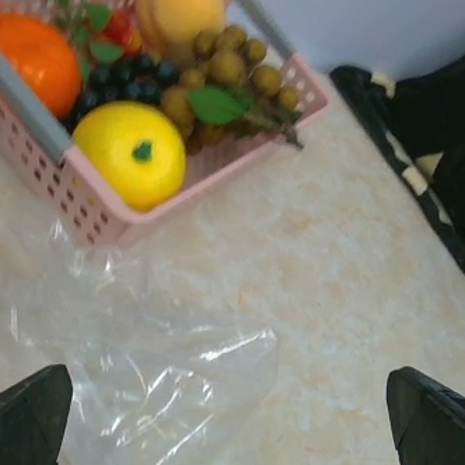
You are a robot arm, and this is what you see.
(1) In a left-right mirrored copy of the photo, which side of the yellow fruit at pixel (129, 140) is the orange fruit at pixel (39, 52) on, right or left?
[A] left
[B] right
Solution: B
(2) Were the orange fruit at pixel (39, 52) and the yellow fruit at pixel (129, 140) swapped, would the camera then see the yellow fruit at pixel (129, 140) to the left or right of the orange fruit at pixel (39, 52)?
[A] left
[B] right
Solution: A
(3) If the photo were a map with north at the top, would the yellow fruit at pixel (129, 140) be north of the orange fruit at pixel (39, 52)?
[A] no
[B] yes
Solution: A
